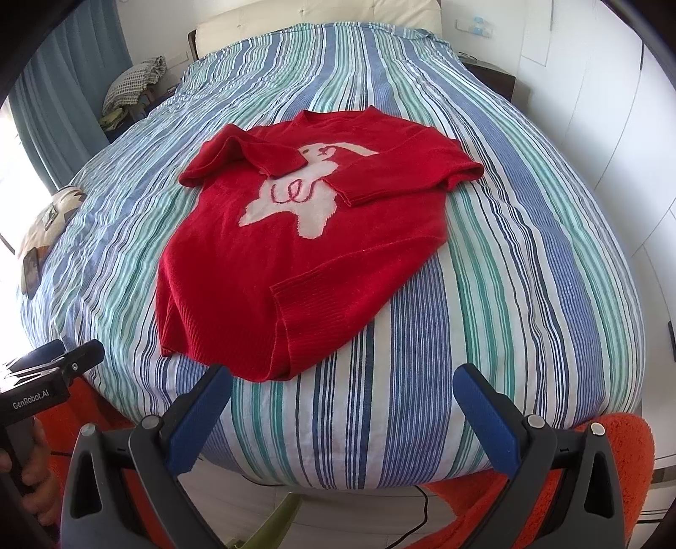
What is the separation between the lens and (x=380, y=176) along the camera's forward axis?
305 mm

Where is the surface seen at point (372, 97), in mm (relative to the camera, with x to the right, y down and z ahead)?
(81, -455, 475)

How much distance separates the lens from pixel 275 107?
20.00 inches

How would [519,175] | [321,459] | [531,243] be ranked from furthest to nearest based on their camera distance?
[519,175], [531,243], [321,459]

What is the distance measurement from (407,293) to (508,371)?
0.403 ft

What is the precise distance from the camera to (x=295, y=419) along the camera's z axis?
198 mm

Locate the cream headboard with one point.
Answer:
(312, 16)

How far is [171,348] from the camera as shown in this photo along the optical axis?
0.212m

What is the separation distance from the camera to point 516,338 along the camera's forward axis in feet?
0.660

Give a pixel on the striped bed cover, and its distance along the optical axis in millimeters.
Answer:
[527, 236], 252 millimeters

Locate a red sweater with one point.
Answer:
(270, 257)

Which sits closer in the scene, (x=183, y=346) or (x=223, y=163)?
(x=183, y=346)

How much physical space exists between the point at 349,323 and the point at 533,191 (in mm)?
342

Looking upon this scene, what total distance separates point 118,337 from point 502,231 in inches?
19.64

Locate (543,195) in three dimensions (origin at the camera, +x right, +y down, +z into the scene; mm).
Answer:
(311, -148, 281)

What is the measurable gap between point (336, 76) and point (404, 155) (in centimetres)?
66.8

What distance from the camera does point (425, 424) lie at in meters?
0.186

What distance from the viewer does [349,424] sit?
193mm

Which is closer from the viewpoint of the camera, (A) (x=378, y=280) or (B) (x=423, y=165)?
(A) (x=378, y=280)

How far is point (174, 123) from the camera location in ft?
2.091
